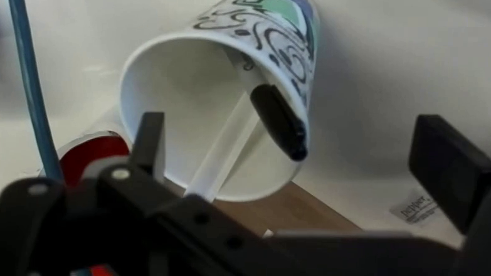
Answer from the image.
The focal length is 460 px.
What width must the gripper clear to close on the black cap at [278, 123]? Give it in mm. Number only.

13

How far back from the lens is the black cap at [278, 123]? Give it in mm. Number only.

181

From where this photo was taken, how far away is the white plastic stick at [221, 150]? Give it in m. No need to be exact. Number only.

0.21

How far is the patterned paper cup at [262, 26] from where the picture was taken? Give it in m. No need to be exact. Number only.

0.20

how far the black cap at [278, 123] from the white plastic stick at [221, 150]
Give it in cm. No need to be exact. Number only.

4

